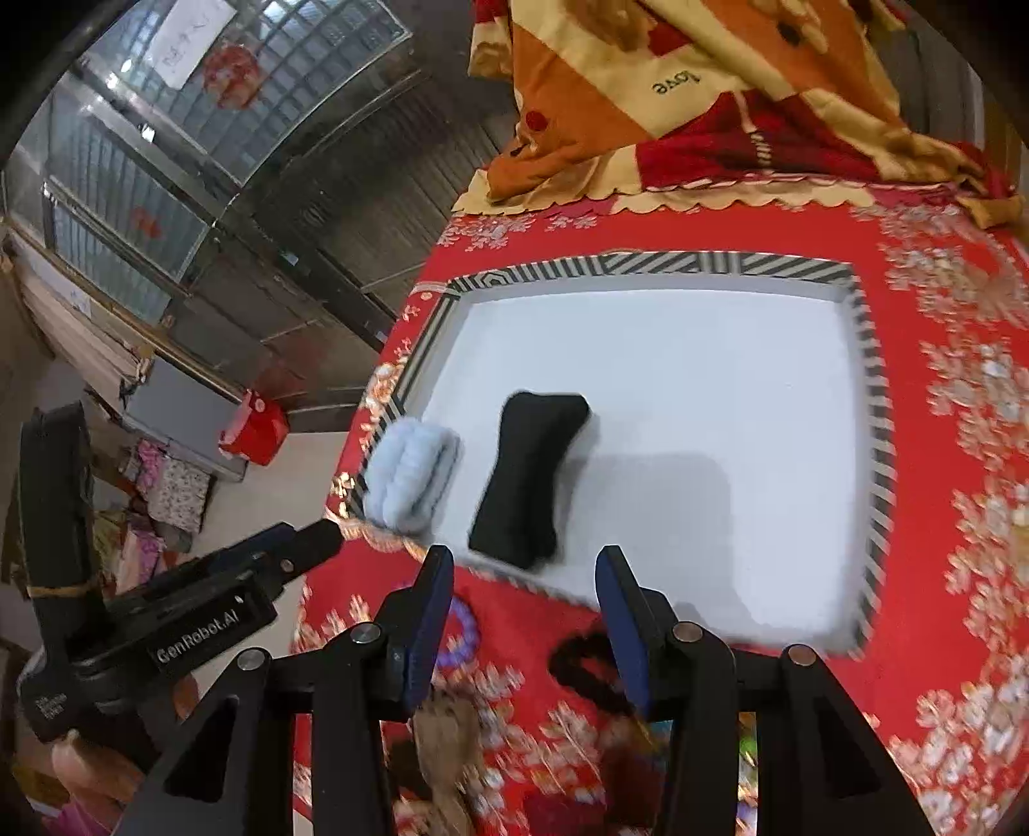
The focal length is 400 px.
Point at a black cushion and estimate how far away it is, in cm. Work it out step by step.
Location: (512, 529)
Endpoints: (507, 562), (551, 394)
Span in the image = sqrt((551 - 507)^2 + (562 - 394)^2) = 174 px
Physical span: about 10.1 cm
Depth = focal length * physical span / span in the image = 400 * 10.1 / 174 = 23.2 cm
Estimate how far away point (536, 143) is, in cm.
38.4
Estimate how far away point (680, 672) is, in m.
0.068
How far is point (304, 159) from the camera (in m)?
0.604
